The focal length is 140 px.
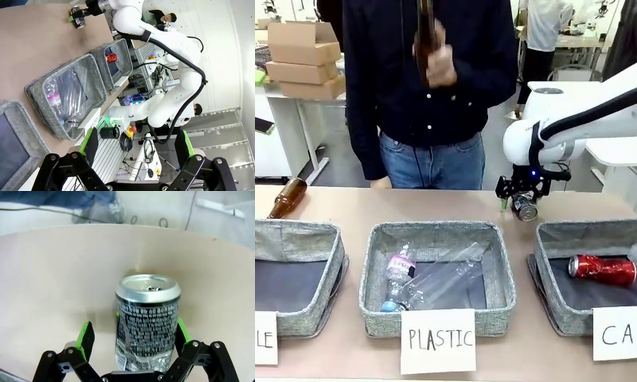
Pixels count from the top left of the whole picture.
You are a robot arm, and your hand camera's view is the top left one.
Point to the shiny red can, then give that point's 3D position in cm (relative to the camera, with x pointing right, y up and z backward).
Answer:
(112, 58), at (-8.8, 22.4, -80.8)

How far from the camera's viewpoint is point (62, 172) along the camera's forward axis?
8.8 cm

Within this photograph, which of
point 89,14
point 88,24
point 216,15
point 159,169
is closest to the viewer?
point 89,14

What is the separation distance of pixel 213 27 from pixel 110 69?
2.71 m

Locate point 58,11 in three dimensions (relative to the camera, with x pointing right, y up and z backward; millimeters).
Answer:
(-318, 394, -530)

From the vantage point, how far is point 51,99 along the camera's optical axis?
1.533 ft

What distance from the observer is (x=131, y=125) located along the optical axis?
1.19m

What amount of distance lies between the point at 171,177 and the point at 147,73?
6.421 ft

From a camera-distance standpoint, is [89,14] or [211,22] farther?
[211,22]

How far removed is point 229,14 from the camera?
2.06m

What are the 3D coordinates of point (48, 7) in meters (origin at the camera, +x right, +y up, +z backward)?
(-0.346, 0.392, -0.475)

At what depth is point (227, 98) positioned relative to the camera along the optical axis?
2.97m

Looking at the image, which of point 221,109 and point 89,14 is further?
point 221,109

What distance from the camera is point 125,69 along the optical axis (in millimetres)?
940

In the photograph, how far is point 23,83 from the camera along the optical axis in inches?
15.18

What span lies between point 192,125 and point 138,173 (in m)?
2.77

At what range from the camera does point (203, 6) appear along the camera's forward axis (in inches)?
87.04

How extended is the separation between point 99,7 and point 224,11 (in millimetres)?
2970
